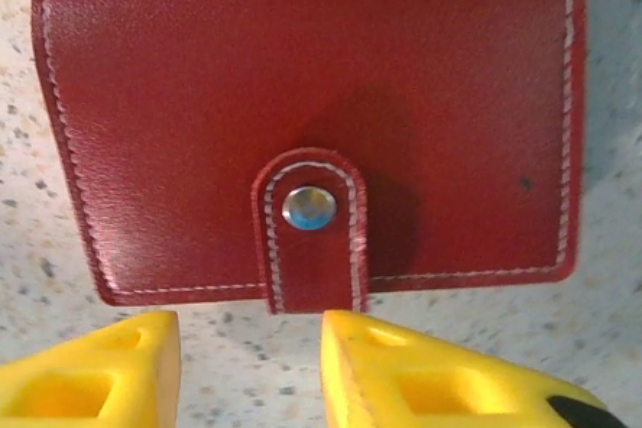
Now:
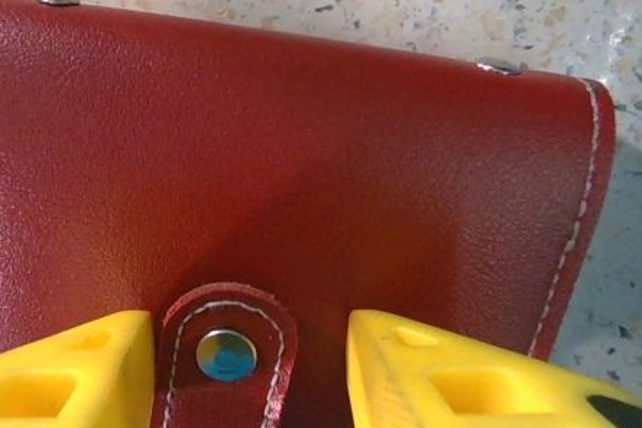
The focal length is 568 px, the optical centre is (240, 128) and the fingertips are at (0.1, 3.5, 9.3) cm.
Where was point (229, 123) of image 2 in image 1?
[263, 27]
